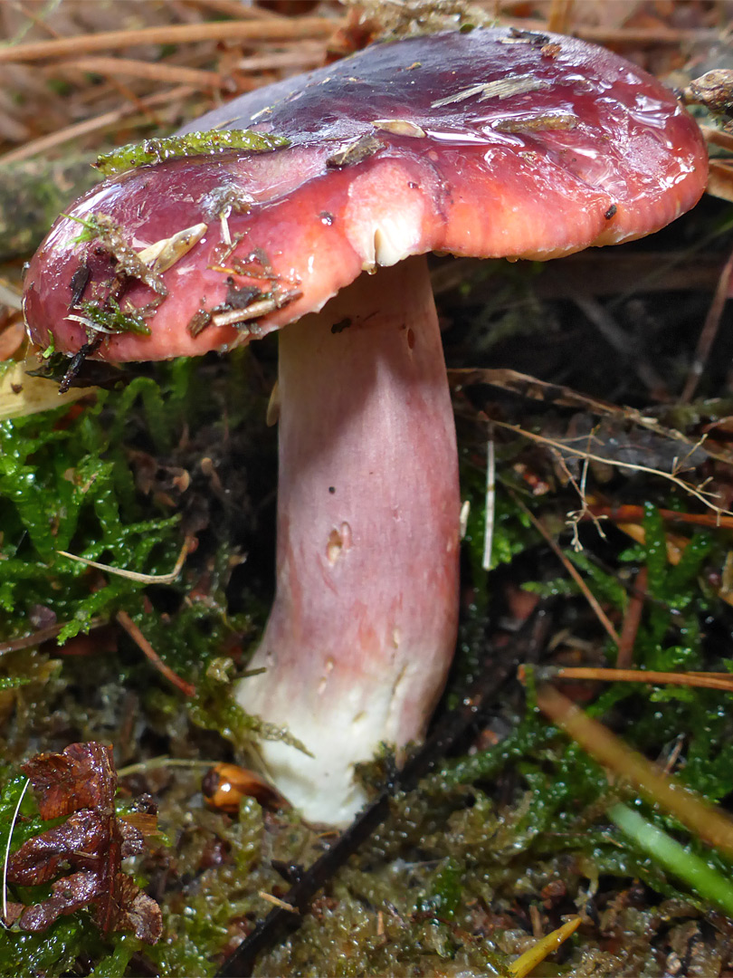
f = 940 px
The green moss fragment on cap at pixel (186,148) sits 10.3 cm from the camera.
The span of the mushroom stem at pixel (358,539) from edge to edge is 2.3 cm.
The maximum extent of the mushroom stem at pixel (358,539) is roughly 7.3 cm.
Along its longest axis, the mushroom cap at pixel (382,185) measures 6.9 cm.
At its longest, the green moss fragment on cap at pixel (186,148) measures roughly 2.2 cm.
